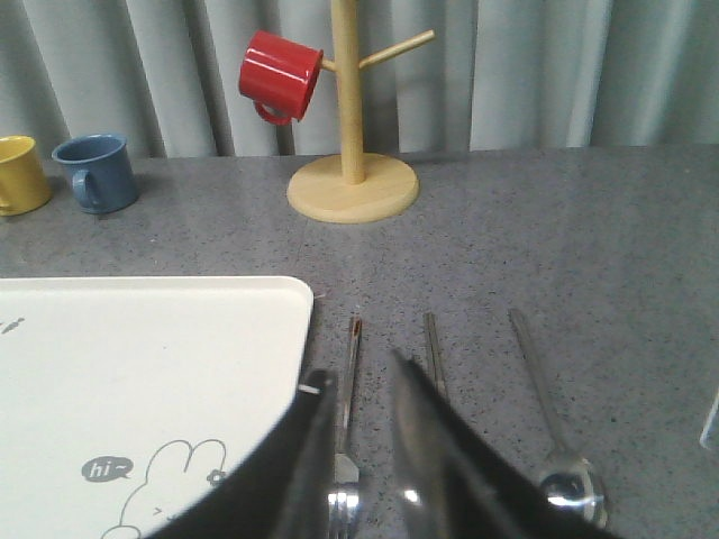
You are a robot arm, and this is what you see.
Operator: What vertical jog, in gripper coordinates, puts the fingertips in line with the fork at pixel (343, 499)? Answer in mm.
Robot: Go 173 mm down.
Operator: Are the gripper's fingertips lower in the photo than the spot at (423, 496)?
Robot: No.
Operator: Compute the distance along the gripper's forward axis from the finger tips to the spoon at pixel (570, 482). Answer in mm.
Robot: Looks like 162 mm.
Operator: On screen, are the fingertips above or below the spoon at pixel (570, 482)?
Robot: In the image, the fingertips are above the spoon at pixel (570, 482).
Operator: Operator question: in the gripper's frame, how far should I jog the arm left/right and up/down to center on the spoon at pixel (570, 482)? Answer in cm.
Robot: Move 12.1 cm right and 16.7 cm down.
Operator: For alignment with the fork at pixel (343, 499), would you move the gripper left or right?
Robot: It's left for the fork at pixel (343, 499).
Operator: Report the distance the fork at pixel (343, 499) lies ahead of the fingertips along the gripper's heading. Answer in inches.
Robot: Roughly 6.1 in ahead of the tips.
